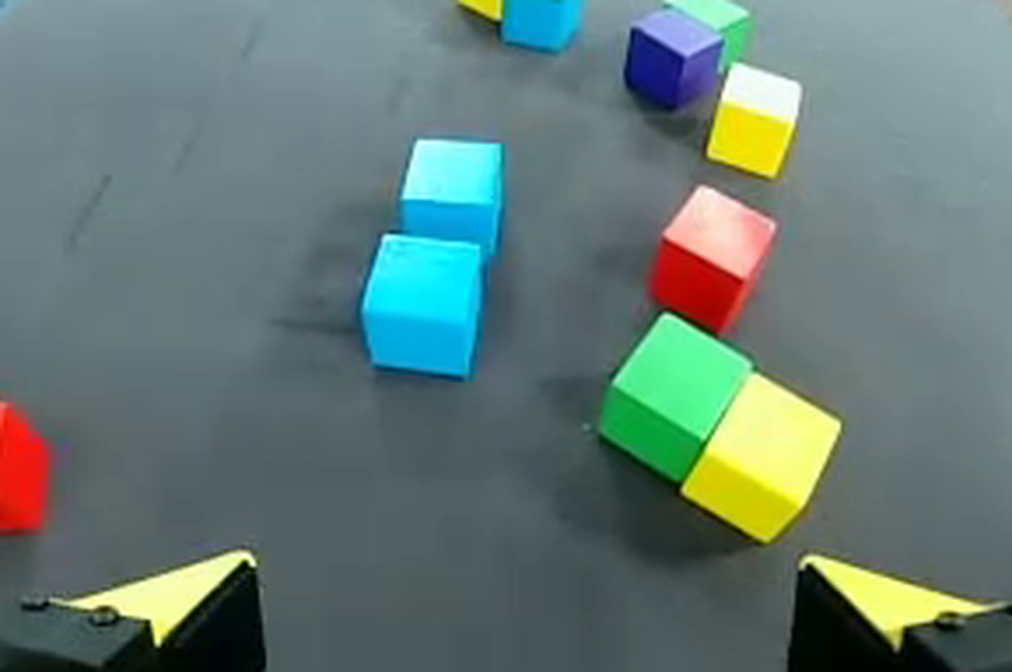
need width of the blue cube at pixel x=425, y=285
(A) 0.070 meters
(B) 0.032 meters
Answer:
(B)
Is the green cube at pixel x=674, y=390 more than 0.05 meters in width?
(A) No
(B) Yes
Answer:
(A)
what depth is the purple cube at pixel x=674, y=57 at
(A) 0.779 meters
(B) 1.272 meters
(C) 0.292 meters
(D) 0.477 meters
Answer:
(C)
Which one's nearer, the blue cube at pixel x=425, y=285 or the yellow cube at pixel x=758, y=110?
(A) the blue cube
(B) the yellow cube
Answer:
(A)
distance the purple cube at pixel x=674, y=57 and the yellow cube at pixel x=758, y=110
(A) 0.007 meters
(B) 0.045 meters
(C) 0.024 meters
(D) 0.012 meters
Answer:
(B)
